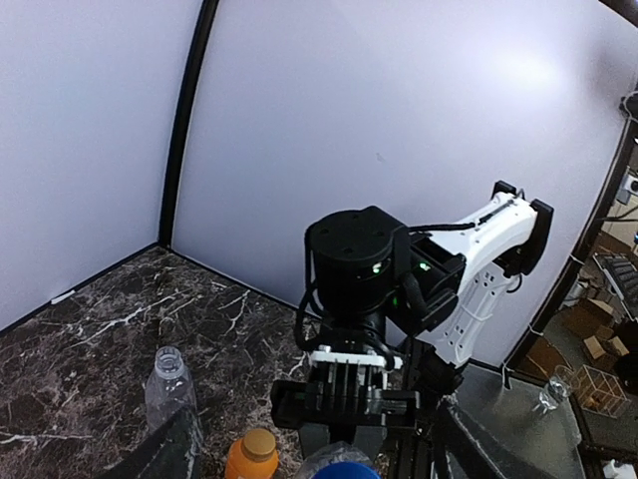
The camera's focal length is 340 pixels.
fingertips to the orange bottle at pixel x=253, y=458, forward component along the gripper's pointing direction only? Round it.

Close to 15 cm.

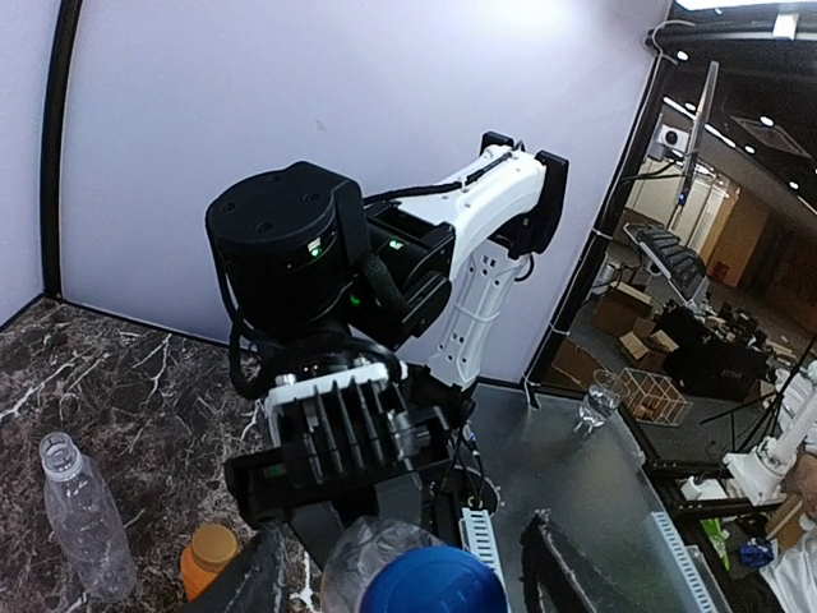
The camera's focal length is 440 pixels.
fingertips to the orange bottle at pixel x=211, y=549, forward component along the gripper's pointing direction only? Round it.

Close to 13 cm.

